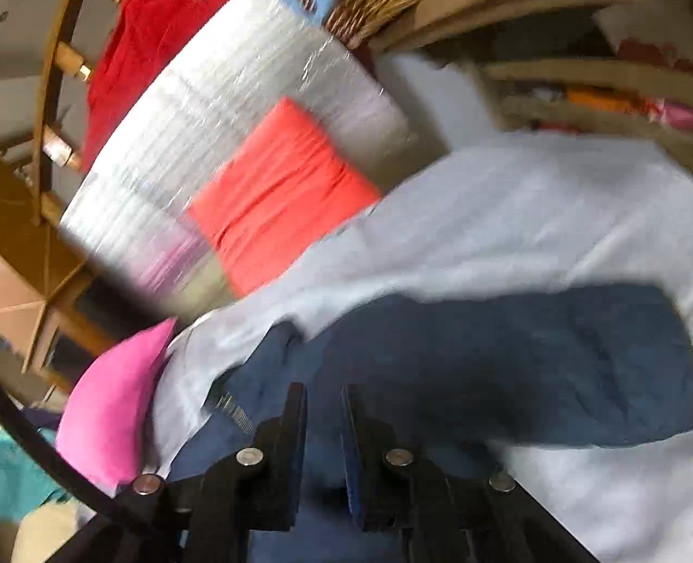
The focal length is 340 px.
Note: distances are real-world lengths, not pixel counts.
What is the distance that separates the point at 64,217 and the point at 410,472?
114.2 cm

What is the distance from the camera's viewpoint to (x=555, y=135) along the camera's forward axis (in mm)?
393

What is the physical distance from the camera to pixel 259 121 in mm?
775

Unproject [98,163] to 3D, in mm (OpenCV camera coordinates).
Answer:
(-682, -346, 709)

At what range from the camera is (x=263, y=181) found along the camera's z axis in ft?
2.500

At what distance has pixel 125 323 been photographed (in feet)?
3.167

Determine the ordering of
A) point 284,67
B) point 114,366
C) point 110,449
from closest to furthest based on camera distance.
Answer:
point 110,449 → point 114,366 → point 284,67

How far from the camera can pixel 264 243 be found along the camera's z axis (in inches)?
29.29

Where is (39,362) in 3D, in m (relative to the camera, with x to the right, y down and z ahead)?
(-1.126, 0.284, 0.826)

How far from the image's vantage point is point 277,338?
1.352ft

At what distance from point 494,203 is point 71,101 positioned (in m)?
1.212

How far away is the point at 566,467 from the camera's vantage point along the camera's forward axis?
15.6 cm

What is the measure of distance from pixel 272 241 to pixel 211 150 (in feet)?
1.079

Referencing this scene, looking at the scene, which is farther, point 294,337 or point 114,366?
point 114,366

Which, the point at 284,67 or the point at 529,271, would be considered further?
the point at 284,67

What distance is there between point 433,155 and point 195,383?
83.7 centimetres

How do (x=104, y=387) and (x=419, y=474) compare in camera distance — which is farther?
(x=104, y=387)

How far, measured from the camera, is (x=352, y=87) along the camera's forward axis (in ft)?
2.458

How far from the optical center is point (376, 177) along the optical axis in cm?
91.2

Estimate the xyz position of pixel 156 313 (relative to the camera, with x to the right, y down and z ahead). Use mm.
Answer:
(-653, 105, 1026)

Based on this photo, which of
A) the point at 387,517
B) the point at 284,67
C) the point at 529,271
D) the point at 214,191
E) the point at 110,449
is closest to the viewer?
the point at 387,517

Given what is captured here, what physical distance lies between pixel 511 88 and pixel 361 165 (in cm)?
49.2

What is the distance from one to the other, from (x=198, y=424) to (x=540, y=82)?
109.3cm
